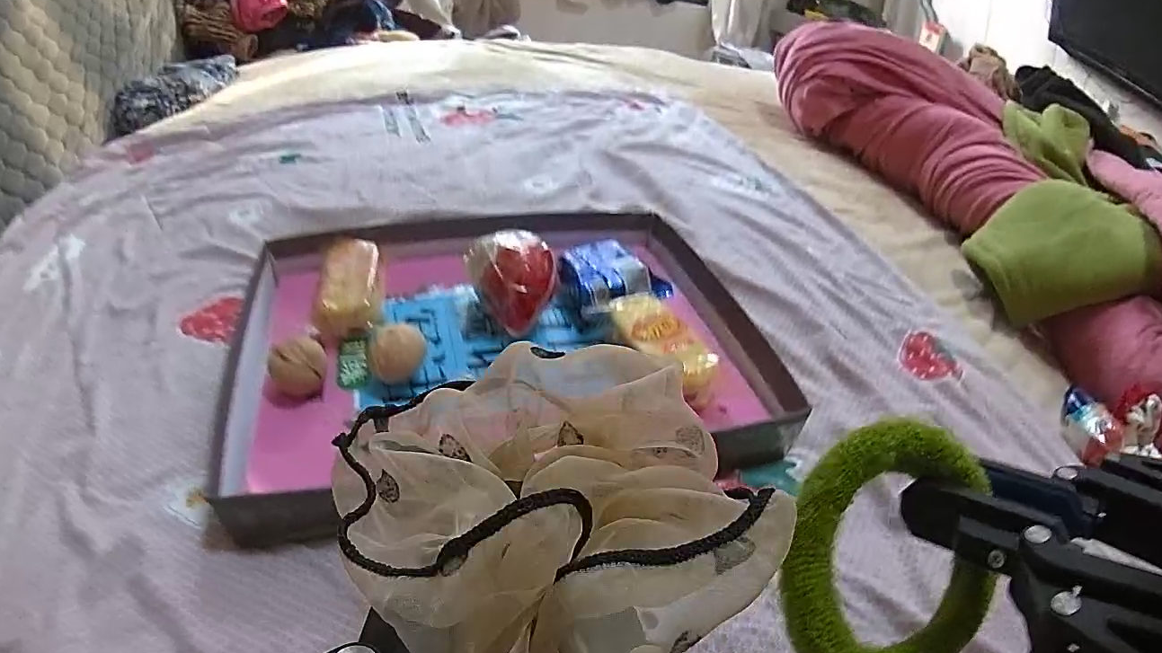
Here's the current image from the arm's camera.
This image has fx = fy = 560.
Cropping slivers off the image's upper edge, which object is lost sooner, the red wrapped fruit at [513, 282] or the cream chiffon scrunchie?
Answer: the red wrapped fruit
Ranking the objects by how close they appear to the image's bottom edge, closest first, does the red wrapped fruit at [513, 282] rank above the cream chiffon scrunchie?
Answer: no
